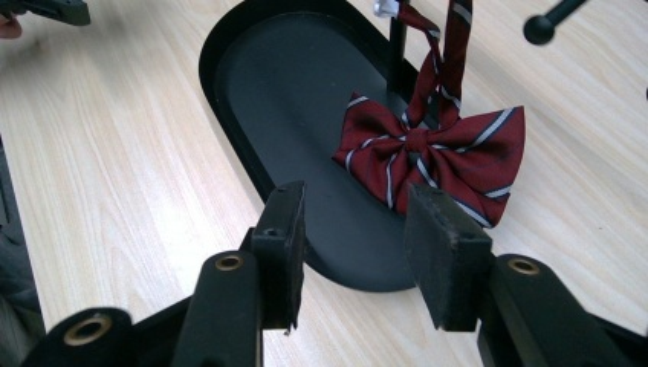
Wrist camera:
* **the spot at pixel x=356, y=210 z-depth:** 258mm
* **the spot at pixel x=26, y=331 z-depth:** 351mm
* **Distance (the spot at pixel x=90, y=253, the spot at pixel x=356, y=210):** 224mm
* **viewer distance to the spot at pixel x=358, y=19:** 300mm
* **the spot at pixel x=599, y=147 camera range:** 255mm
* **point-to-point distance the spot at pixel x=517, y=170–the spot at pixel x=479, y=179:** 22mm
* **depth of the spot at pixel x=517, y=170:** 202mm
* **front-most of the spot at pixel x=479, y=179, the spot at pixel x=90, y=253:** the spot at pixel x=479, y=179
